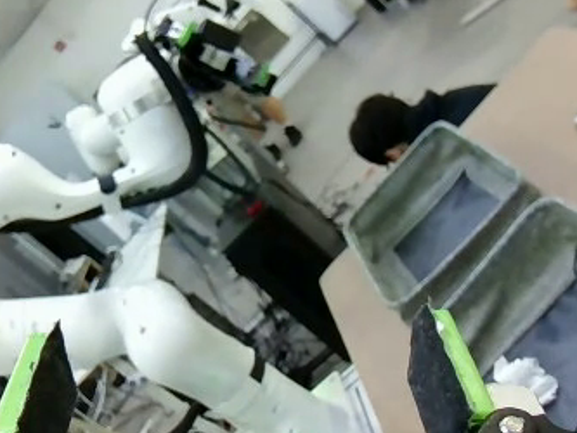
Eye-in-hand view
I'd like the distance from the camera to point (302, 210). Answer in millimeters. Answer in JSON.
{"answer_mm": 2258}

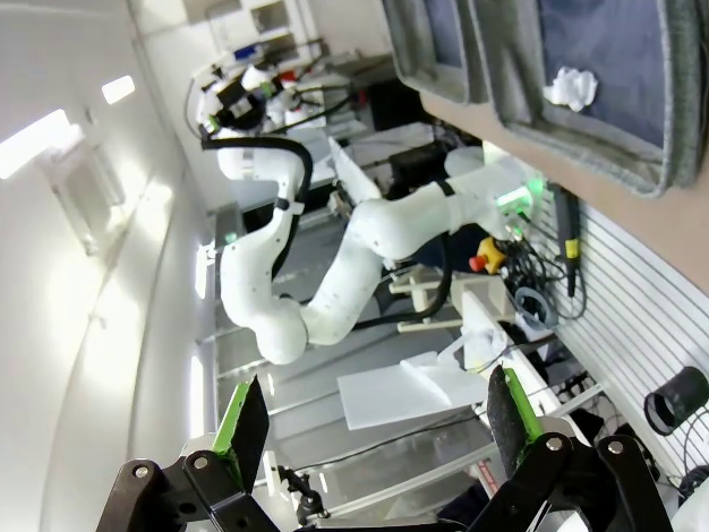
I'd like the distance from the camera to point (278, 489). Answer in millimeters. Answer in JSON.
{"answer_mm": 599}

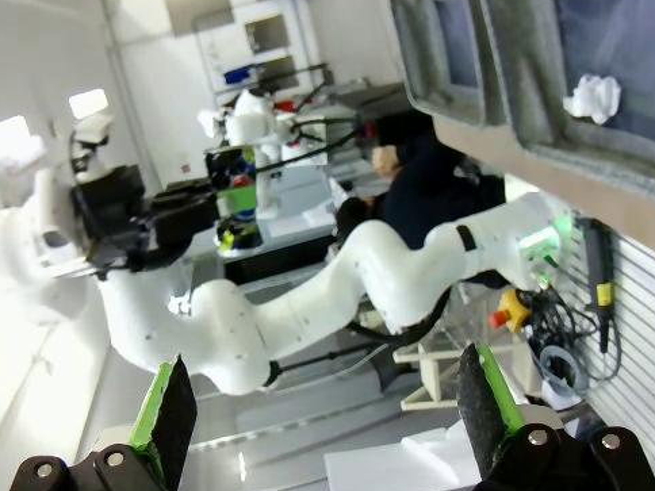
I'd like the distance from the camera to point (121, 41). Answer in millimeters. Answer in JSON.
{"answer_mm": 5134}

